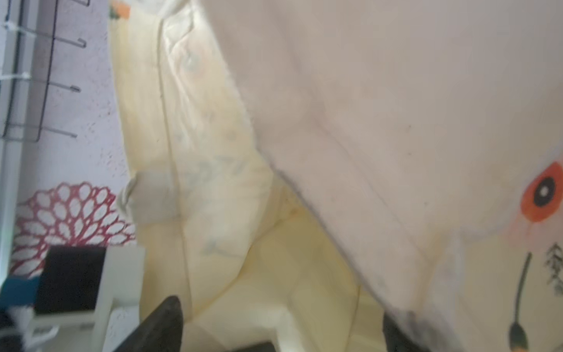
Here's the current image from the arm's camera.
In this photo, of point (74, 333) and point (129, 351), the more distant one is point (74, 333).
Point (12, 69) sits 381 mm from the camera.
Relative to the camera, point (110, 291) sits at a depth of 140 mm.
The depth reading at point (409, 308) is 85 mm.
